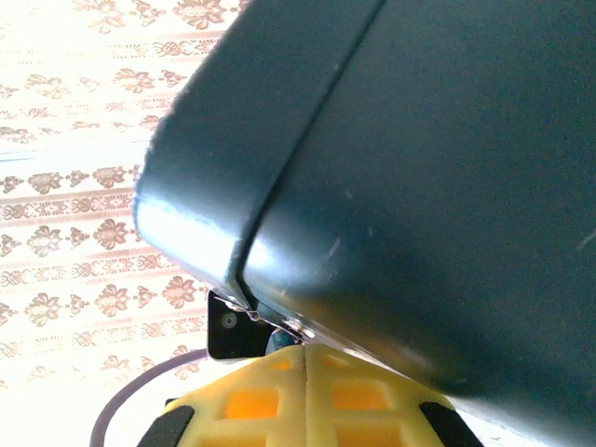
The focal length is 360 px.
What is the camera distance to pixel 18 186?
2.582 ft

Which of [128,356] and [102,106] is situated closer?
[102,106]

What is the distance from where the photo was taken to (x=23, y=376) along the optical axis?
70.1cm

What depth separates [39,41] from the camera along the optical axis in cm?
50.7

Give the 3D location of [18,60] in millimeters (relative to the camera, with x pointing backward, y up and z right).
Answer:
(-537, 242, -422)

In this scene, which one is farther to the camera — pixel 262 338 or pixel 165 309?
pixel 165 309

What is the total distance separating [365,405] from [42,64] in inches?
27.07

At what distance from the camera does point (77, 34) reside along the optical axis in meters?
0.51

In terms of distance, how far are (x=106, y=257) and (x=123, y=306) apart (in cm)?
11.2

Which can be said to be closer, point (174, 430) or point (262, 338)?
point (174, 430)

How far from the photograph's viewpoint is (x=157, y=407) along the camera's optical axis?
712 mm

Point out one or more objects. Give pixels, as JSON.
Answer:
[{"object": "tin", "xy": [419, 186]}]

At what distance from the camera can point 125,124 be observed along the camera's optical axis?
0.74 m

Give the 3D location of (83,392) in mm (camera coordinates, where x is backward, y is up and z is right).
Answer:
(-704, -332, -426)

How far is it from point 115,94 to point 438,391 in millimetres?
727

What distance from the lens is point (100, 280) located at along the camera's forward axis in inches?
29.84

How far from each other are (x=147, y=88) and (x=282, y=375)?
68.4 cm

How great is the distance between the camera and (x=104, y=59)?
1.831ft
